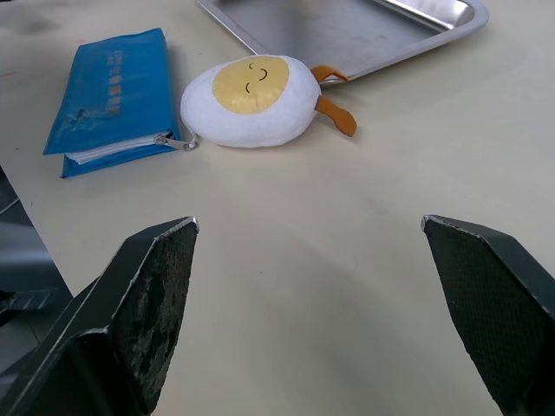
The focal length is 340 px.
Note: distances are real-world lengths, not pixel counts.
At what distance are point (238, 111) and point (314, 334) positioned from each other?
0.141 meters

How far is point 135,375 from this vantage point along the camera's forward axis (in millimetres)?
60

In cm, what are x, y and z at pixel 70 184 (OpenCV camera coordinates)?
(-14.8, -1.5, 23.9)

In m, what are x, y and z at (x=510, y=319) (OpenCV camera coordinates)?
(0.045, 0.022, 0.064)

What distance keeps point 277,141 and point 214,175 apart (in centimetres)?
4.8

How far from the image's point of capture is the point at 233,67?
22.8 cm

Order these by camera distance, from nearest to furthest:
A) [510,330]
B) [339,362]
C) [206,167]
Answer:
[510,330]
[339,362]
[206,167]

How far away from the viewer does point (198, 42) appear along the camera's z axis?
0.355m

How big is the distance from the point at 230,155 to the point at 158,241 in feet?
0.576

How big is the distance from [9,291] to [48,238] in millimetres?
299

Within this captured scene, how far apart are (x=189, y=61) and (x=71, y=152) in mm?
158

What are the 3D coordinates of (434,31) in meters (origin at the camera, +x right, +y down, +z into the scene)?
(0.155, -0.172, 0.331)

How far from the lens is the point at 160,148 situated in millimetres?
247

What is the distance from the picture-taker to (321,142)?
237mm

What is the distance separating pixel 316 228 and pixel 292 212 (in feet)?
0.060

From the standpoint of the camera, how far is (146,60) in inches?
11.99

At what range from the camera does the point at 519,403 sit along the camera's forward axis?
6.3cm

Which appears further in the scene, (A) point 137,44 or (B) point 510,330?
(A) point 137,44

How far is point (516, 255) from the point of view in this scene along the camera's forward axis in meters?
0.068

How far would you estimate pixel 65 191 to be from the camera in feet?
0.770

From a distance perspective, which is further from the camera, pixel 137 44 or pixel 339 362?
pixel 137 44

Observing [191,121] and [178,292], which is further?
[191,121]

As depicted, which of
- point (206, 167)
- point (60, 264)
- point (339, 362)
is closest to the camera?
point (339, 362)
